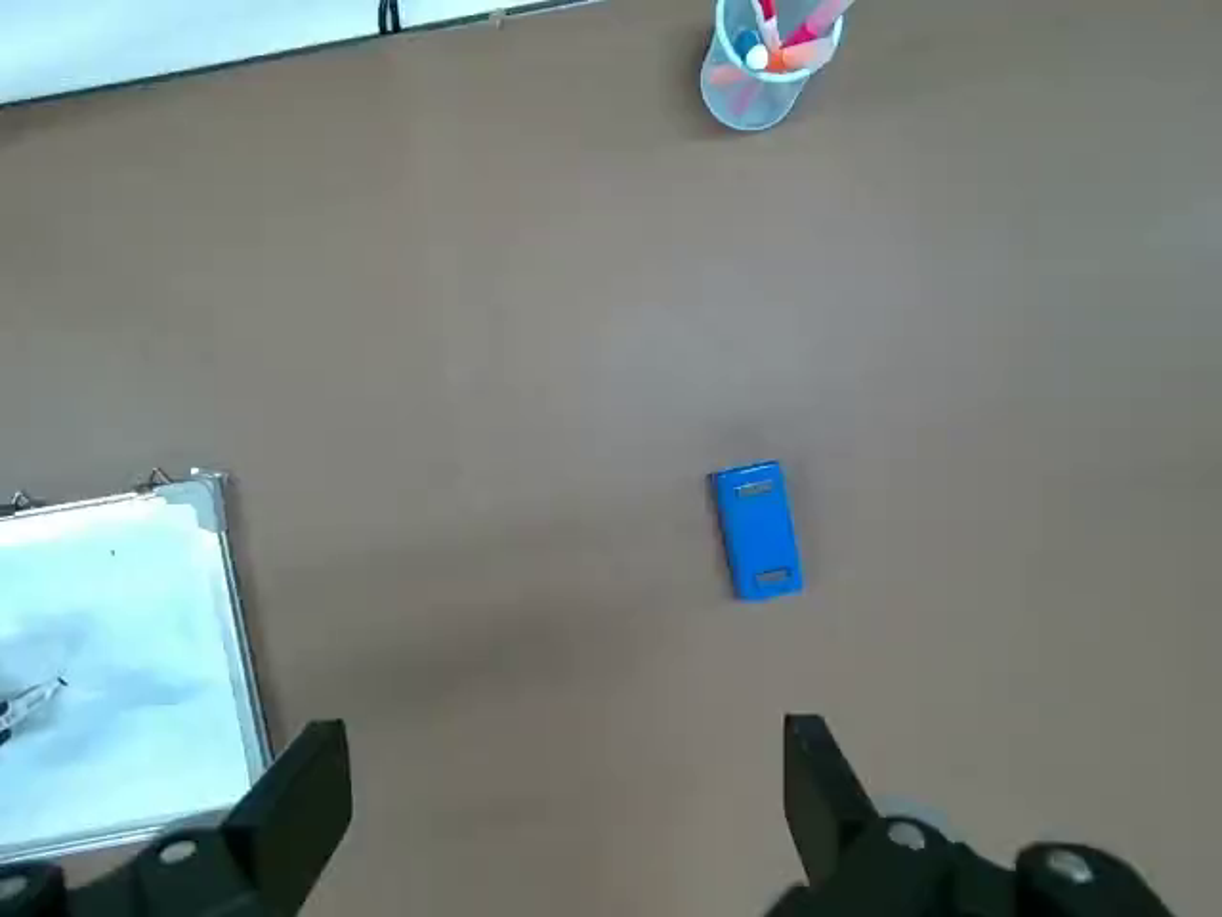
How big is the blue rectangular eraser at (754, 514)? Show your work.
Real size ≈ 10.7 cm
Endpoints: (745, 467), (770, 596)
Size in pixels = √((770 − 745)² + (596 − 467)²) = 131 px
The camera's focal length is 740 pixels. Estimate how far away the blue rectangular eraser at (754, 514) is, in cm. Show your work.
Depth = focal length × real size / size in pixels = 740 × 10.7 / 131 = 60.4 cm
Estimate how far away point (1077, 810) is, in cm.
64.2
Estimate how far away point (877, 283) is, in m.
0.62
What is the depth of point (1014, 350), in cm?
62.0
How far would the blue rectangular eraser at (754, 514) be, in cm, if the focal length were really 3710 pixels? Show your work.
Depth = focal length × real size / size in pixels = 3710 × 10.7 / 131 = 303.0 cm
